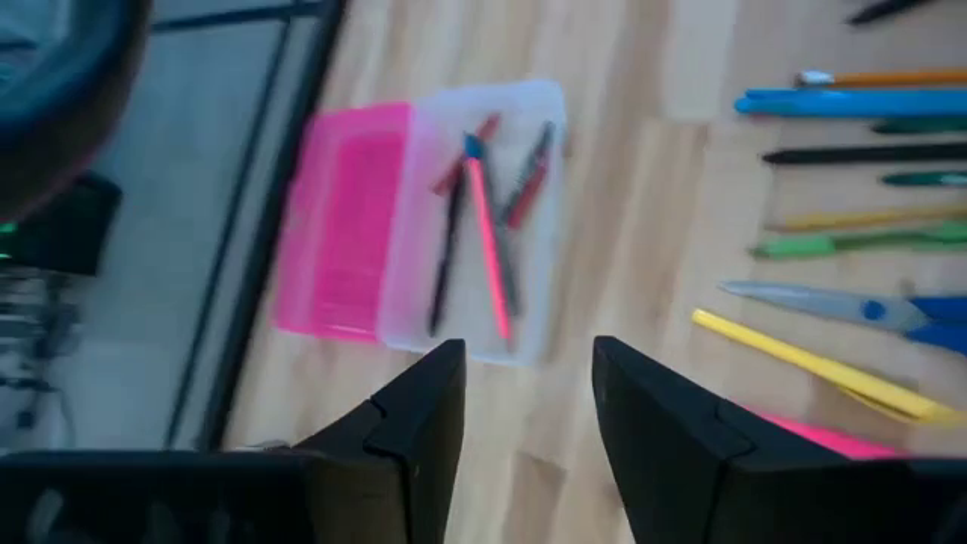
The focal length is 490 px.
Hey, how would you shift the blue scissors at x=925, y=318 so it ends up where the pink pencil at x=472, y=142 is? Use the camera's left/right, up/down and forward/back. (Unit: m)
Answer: 0.251 m to the left, 0.135 m up, 0.148 m forward
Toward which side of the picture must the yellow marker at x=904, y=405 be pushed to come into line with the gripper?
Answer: left
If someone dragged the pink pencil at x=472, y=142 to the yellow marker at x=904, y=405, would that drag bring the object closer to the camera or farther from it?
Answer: closer
